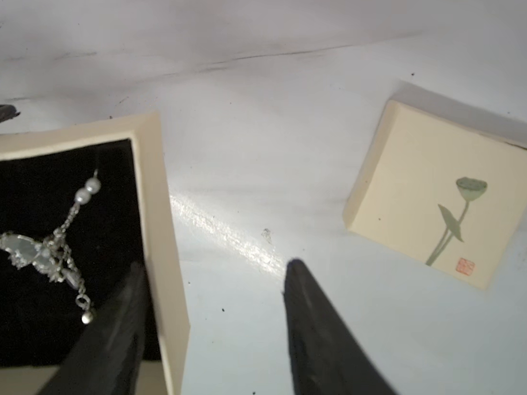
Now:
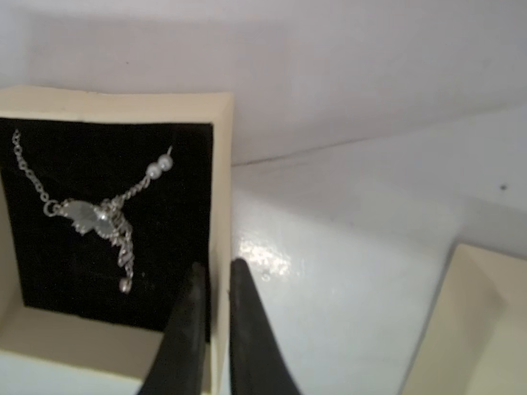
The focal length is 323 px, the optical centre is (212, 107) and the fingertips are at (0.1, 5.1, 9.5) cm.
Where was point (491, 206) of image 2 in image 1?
[406, 83]
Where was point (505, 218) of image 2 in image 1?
[416, 91]
